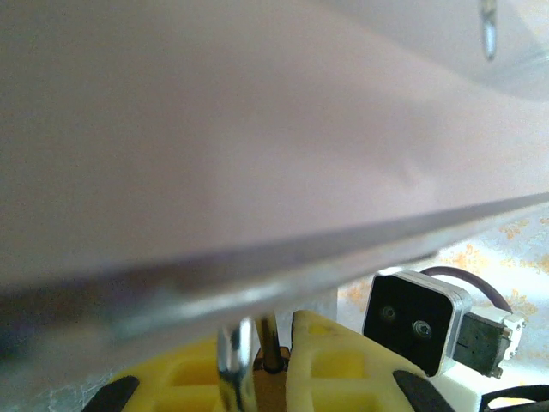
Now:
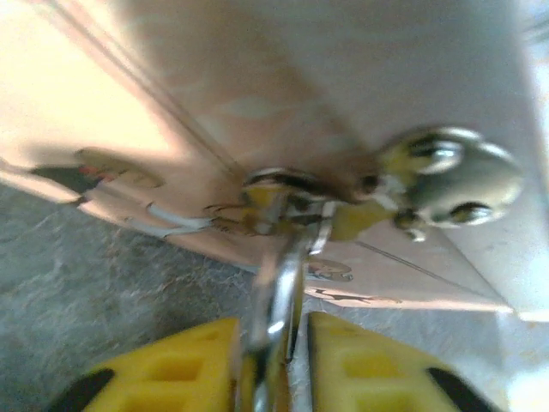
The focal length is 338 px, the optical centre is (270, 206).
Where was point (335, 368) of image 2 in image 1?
on the gripper
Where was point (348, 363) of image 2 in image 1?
on the gripper
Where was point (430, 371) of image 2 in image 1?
on the gripper
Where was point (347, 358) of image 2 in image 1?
on the gripper
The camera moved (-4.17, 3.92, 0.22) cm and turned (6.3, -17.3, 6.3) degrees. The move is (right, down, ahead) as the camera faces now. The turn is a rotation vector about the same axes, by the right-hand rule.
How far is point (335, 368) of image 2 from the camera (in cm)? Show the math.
Same point in image 1: it moves with the camera, so can't triangulate
Depth by eye ≈ 6.4 cm
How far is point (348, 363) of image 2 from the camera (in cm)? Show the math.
Same point in image 1: it moves with the camera, so can't triangulate
Depth by eye ≈ 6.8 cm
